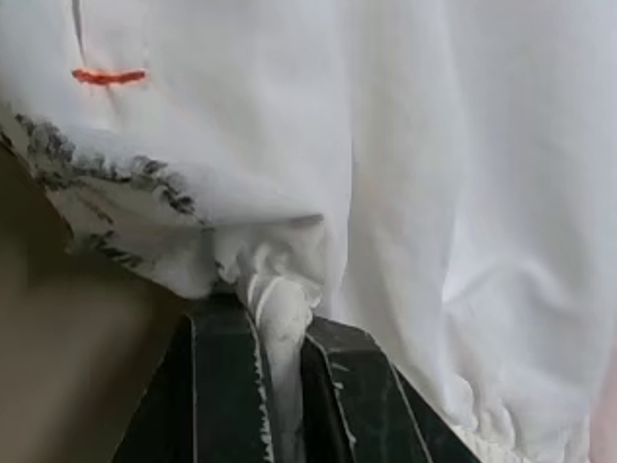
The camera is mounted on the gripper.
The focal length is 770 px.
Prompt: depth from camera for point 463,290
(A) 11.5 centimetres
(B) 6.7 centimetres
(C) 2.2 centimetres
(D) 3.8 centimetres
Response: A

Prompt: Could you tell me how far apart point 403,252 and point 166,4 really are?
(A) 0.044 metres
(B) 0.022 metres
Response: A

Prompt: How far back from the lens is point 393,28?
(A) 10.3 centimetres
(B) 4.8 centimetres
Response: A

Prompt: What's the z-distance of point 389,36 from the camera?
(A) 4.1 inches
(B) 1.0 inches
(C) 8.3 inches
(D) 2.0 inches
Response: A

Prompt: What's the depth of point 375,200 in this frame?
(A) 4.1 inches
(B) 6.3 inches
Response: A

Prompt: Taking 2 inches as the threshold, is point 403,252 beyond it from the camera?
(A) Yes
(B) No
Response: A

